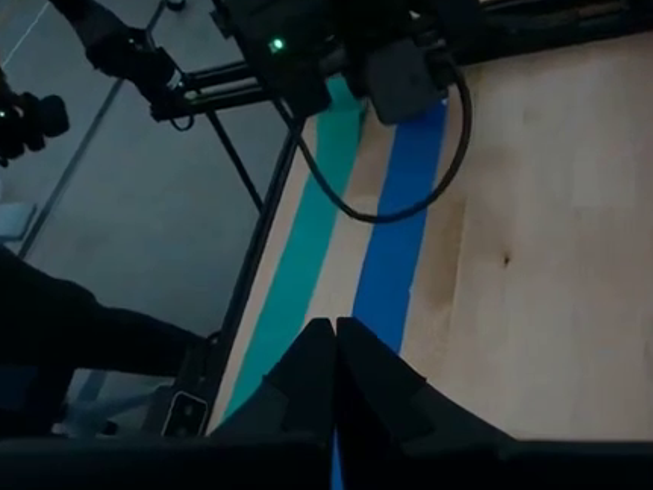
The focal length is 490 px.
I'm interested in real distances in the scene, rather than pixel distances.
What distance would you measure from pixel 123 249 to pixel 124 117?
0.84 metres

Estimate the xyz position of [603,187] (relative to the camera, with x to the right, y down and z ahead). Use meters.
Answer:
(0.222, -0.046, 0.414)

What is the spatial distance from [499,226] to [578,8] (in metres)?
0.26

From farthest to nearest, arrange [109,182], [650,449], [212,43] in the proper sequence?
[212,43]
[109,182]
[650,449]

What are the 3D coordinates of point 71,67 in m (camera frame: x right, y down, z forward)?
(-1.563, -1.089, 2.872)

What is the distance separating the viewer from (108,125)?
2.34m

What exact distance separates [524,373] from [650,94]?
0.27m

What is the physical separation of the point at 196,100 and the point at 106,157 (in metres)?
1.72

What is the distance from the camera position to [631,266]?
1.229 ft

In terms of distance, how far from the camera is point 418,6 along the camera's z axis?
440 mm

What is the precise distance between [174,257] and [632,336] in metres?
1.53

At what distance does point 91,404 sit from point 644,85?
139.8 cm

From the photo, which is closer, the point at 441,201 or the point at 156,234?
the point at 441,201

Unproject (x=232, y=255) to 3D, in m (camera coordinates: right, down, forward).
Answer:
(-0.310, 0.035, 1.586)

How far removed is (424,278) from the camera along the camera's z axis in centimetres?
43.3

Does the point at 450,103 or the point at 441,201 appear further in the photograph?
the point at 450,103

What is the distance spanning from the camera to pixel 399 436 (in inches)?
2.38

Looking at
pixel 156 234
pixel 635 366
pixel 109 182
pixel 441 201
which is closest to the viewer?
pixel 635 366

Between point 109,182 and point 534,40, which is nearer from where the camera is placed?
point 534,40

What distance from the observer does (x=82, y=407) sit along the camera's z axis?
1317 mm

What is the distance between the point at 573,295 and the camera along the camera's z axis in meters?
0.38

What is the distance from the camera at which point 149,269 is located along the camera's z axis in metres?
1.71

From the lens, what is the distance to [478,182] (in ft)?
1.52
